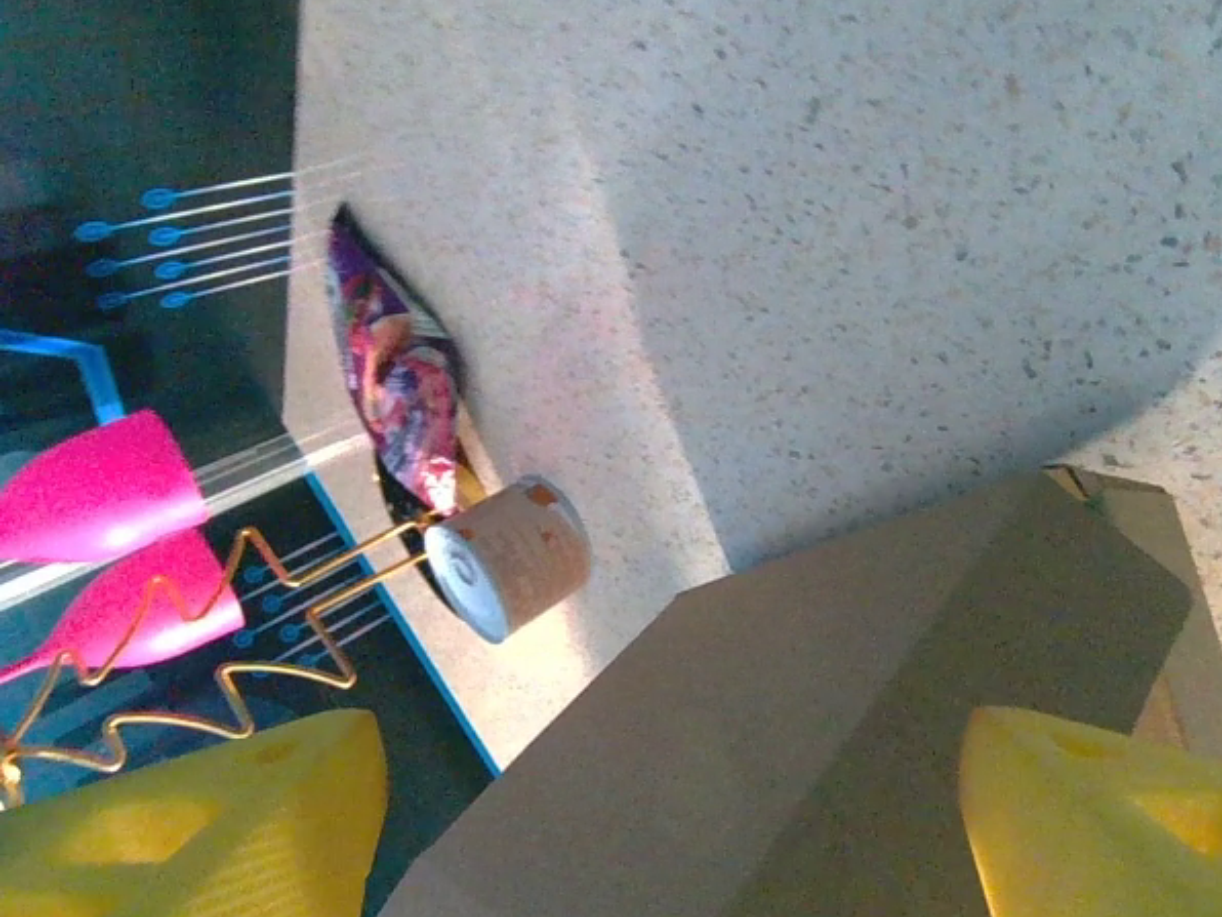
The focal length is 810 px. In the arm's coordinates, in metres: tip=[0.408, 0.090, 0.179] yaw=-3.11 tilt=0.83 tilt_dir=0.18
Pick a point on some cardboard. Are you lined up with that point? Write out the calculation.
Cardboard: pixel (749, 776)
Spot straight below the gripper: (1181, 337)
Error right in the picture ~ -0.017 m
Error up in the picture ~ -0.055 m
Picture right, in the arm's axes = (cos(yaw), sin(yaw)) = (cos(-3.11), sin(-3.11)) = (-1.000, -0.032)
Picture up, in the arm's axes = (-sin(yaw), cos(yaw)) = (0.032, -1.000)
Move = error right * picture right + error up * picture up = -0.017 * (-1.000, -0.032) + (-0.055) * (0.032, -1.000) = (0.015, 0.056) m
Target = tip + move = (0.408, 0.090) + (0.015, 0.056) = (0.423, 0.146) m
Distance to move = sqrt(0.015**2 + 0.056**2) = 0.058 m
Lined up (within 0.02 m)? 0.058 >= 0.02, so no
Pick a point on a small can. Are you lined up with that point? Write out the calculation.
Small can: pixel (507, 556)
Spot straight below the gripper: (1181, 337)
Error right in the picture ~ -0.251 m
Error up in the picture ~ -0.191 m
Picture right, in the arm's axes = (cos(yaw), sin(yaw)) = (cos(-3.11), sin(-3.11)) = (-1.000, -0.032)
Picture up, in the arm's axes = (-sin(yaw), cos(yaw)) = (0.032, -1.000)
Move = error right * picture right + error up * picture up = -0.251 * (-1.000, -0.032) + (-0.191) * (0.032, -1.000) = (0.245, 0.199) m
Target = tip + move = (0.408, 0.090) + (0.245, 0.199) = (0.653, 0.289) m
Distance to move = sqrt(0.245**2 + 0.199**2) = 0.316 m
Lined up (within 0.02 m)? 0.316 >= 0.02, so no
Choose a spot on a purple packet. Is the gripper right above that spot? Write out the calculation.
Purple packet: pixel (398, 355)
Spot straight below the gripper: (1181, 337)
Error right in the picture ~ -0.354 m
Error up in the picture ~ -0.112 m
Picture right, in the arm's axes = (cos(yaw), sin(yaw)) = (cos(-3.11), sin(-3.11)) = (-1.000, -0.032)
Picture up, in the arm's axes = (-sin(yaw), cos(yaw)) = (0.032, -1.000)
Move = error right * picture right + error up * picture up = -0.354 * (-1.000, -0.032) + (-0.112) * (0.032, -1.000) = (0.350, 0.123) m
Target = tip + move = (0.408, 0.090) + (0.350, 0.123) = (0.758, 0.213) m
Distance to move = sqrt(0.350**2 + 0.123**2) = 0.371 m
Lined up (within 0.02 m)? 0.371 >= 0.02, so no
